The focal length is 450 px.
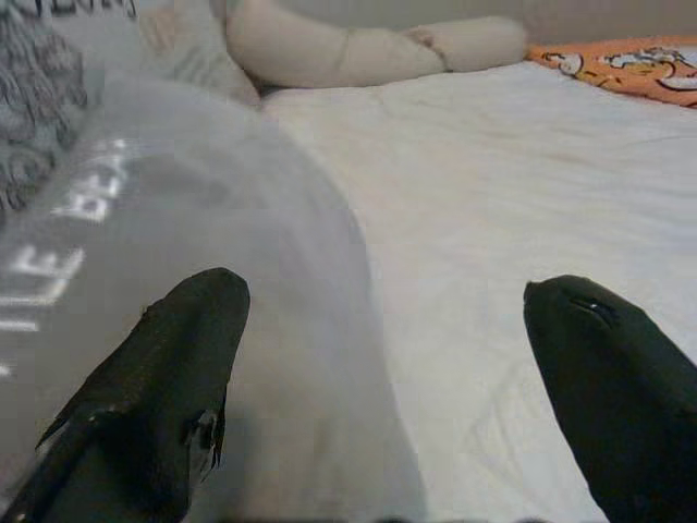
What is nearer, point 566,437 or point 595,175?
point 566,437

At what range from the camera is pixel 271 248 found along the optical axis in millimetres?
213

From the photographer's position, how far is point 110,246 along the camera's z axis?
16.9cm

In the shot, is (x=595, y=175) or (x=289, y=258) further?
(x=595, y=175)

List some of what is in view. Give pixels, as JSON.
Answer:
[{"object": "grey pillow", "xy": [197, 250]}]

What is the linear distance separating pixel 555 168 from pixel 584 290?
62.6 cm

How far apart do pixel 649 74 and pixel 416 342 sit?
36.07 inches

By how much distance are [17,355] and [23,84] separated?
0.221 metres

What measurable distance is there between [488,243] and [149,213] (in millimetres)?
391

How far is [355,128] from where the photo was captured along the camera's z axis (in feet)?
2.707

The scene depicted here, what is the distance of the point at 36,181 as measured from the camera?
260 mm

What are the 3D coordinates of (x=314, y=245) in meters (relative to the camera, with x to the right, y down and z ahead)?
(-0.021, -0.009, 0.249)

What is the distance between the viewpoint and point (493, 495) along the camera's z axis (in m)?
0.270

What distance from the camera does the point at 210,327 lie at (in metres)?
0.077

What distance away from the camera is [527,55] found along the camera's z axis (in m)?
1.148

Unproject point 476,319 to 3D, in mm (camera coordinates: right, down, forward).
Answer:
(112, 52, 399)

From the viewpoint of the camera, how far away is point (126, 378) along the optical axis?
0.207 ft

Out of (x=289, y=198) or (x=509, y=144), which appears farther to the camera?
(x=509, y=144)
